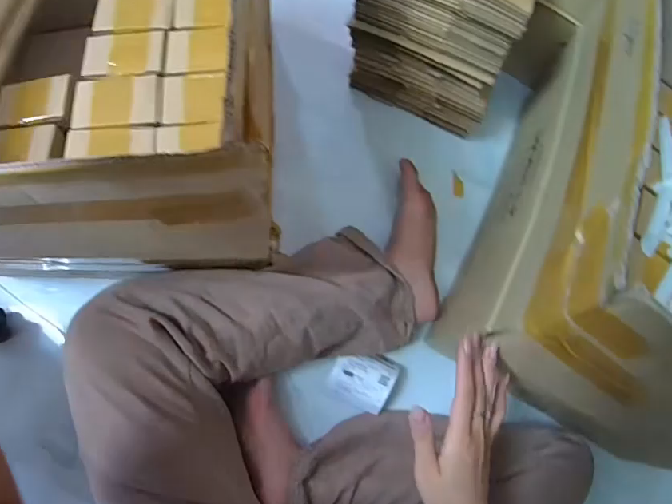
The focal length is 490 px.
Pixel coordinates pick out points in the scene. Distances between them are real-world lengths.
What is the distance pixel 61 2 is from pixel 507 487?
39.12 inches

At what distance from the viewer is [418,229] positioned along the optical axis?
2.143 ft

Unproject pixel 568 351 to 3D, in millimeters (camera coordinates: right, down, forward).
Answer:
(204, 84, 382)

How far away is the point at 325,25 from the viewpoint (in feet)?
2.503

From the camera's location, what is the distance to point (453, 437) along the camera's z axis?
16.32 inches

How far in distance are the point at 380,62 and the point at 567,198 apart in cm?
35.4

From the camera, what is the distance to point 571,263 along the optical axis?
360 millimetres

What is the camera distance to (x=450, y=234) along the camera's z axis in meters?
0.729

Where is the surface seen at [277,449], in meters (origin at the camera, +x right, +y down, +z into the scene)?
(-0.060, 0.243, 0.570)

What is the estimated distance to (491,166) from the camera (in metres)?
0.747

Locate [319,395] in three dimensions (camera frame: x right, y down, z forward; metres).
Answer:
(-0.015, 0.187, 0.629)

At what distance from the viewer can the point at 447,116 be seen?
713 millimetres

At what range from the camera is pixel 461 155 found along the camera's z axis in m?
0.744

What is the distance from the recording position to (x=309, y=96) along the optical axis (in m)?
0.746

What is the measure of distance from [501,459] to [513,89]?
582 millimetres

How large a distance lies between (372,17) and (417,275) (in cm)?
33.2
